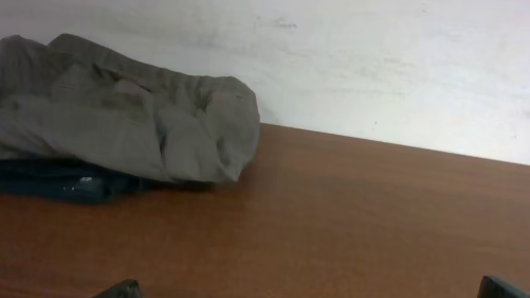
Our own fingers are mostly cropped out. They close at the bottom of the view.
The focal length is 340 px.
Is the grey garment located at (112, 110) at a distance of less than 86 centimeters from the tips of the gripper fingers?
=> Yes
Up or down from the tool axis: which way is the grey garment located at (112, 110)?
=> Down
